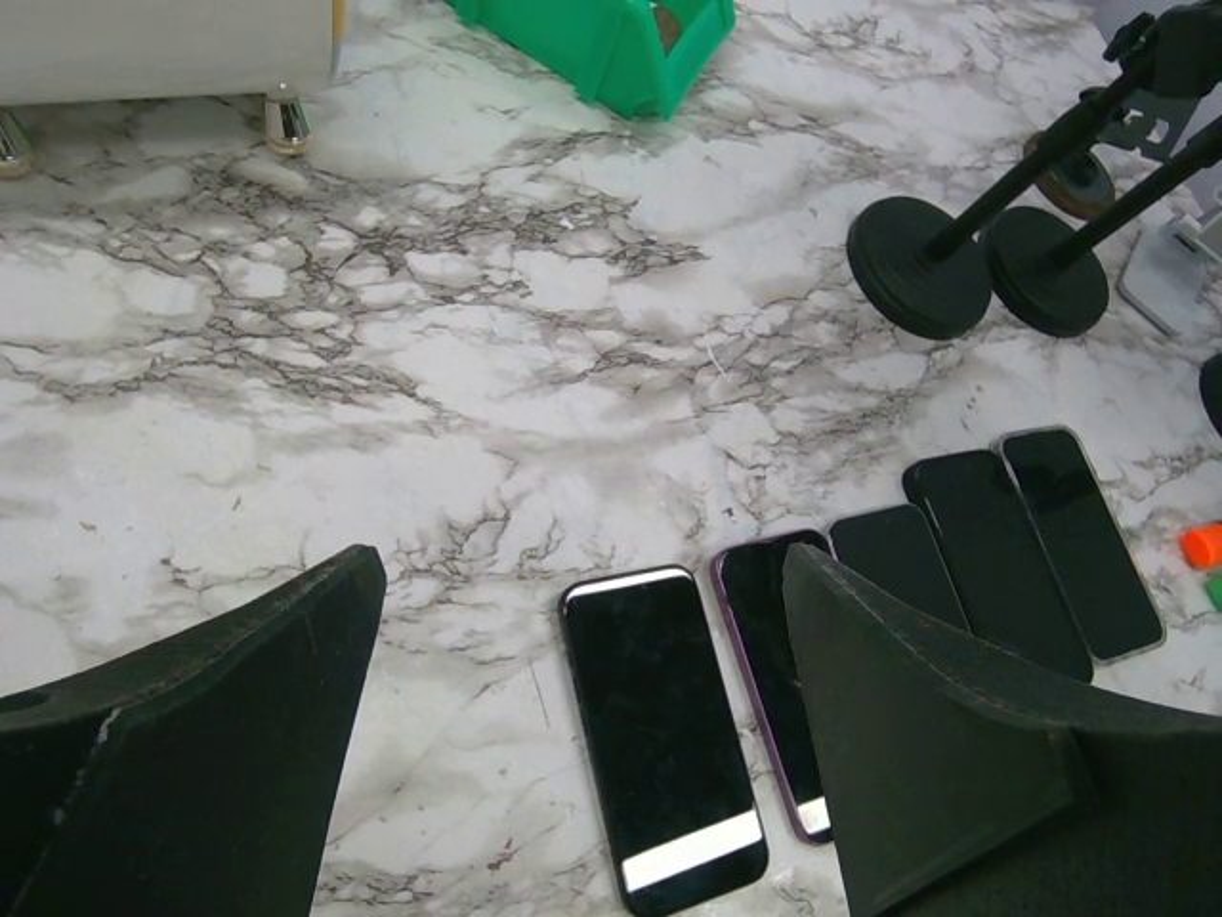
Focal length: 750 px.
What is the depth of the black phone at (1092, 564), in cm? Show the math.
Real span ≈ 14.6 cm
Opposite edges: (1033, 432), (1132, 652)
Span in pixels = √((1132 - 1033)² + (652 - 432)²) = 241 px
Distance from the camera = focal length · real span / span in pixels = 750 · 14.6 / 241 = 45.4 cm
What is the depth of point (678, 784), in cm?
33.5
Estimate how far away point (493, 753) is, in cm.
32.2
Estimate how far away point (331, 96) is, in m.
0.424
